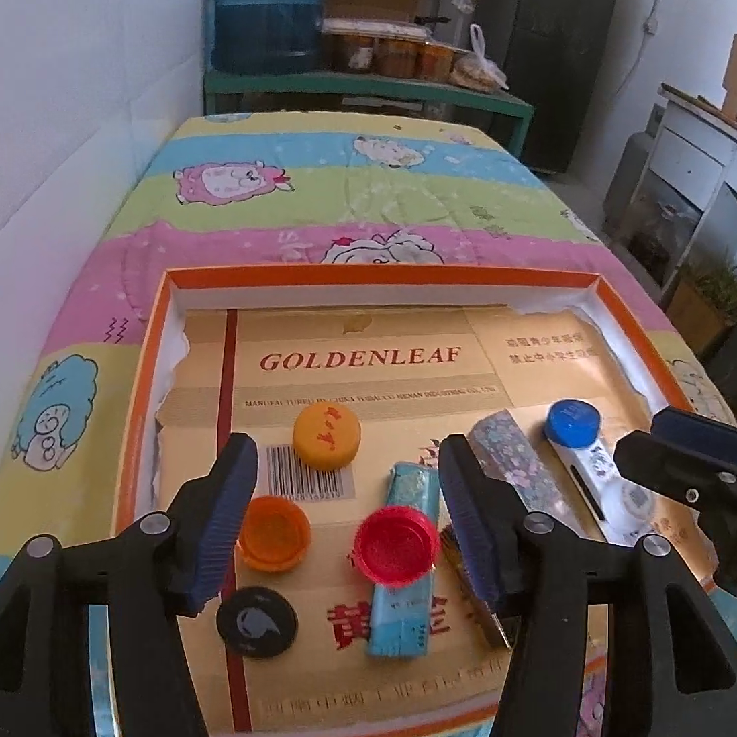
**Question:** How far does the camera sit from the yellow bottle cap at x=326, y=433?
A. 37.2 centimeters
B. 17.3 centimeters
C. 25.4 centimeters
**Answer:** B

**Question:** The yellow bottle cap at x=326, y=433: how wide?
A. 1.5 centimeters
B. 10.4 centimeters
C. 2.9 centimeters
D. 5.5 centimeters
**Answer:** C

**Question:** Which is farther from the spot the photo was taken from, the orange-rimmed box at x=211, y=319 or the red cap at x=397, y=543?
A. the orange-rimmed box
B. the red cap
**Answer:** A

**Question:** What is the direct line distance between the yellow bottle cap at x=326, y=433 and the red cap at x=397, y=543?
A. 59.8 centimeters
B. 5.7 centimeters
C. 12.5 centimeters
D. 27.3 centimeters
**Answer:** B

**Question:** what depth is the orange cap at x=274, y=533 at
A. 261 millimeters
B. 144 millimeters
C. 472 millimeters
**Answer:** B

